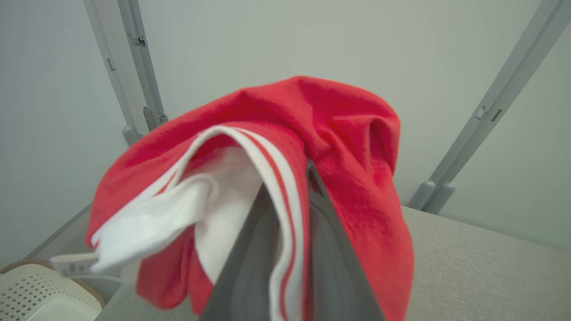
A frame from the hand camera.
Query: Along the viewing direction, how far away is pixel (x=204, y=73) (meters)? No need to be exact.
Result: Pixel (x=204, y=73) sits about 0.68 meters away.
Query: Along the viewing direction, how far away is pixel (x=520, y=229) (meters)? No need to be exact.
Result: Pixel (x=520, y=229) sits about 0.69 meters away.
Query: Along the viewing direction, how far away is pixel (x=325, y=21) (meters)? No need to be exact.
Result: Pixel (x=325, y=21) sits about 0.51 meters away.
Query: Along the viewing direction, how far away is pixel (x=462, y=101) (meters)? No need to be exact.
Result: Pixel (x=462, y=101) sits about 0.52 meters away.
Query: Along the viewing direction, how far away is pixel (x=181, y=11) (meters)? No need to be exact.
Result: Pixel (x=181, y=11) sits about 0.59 meters away.
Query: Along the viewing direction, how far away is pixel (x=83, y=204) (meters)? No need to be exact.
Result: Pixel (x=83, y=204) sits about 0.65 meters away.
